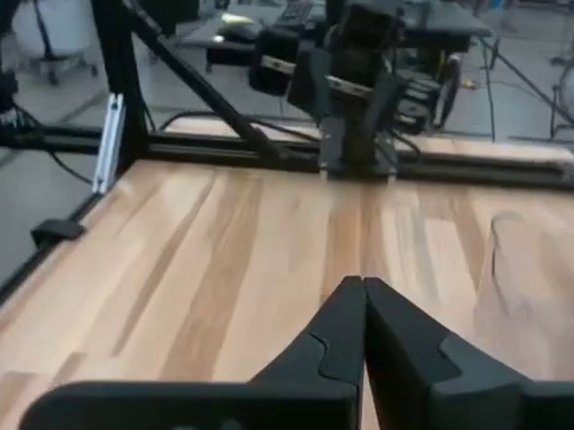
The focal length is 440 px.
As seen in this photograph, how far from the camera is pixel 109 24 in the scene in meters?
0.62

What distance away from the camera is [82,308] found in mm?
457

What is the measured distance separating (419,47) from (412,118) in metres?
0.75

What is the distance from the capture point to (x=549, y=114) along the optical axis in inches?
130.17

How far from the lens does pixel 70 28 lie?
395.7 cm

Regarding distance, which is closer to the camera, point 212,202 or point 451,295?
point 451,295

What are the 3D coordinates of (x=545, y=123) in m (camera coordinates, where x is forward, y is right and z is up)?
(3.153, 1.962, 0.694)

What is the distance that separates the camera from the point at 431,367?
0.06 metres

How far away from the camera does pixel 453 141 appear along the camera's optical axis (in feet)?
2.67

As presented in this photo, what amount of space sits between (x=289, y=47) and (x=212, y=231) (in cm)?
26.0

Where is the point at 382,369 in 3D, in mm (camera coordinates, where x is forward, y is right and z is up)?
(81, 18, -29)

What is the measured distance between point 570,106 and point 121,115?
3.33 meters

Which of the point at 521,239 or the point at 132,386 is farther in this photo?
the point at 521,239

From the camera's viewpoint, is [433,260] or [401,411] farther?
[433,260]

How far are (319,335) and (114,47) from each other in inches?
26.32

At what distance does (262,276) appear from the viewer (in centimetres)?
50.0

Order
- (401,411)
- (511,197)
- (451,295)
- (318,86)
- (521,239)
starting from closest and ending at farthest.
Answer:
1. (401,411)
2. (318,86)
3. (451,295)
4. (521,239)
5. (511,197)

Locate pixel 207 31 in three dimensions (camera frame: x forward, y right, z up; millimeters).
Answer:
(1211, -216, 503)

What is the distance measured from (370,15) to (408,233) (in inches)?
11.20

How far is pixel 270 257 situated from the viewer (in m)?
0.53

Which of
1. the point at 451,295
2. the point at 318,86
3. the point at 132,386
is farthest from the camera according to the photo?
the point at 451,295

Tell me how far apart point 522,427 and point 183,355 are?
407 millimetres

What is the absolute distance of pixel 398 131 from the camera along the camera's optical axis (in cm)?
44.0
